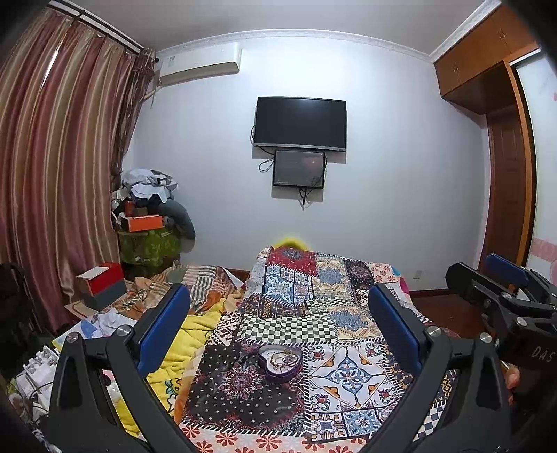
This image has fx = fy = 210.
Input: Quick one: the smaller screen wider than 32 cm?
Output: yes
Input: State whether the smaller screen lies to the right or left of the striped cloth near 205,282 as seen in the image.
Output: right
Input: The striped cloth near 205,282 doesn't move. Which direction in the frame, up or down, does the smaller screen have to travel to reach it?
Output: down
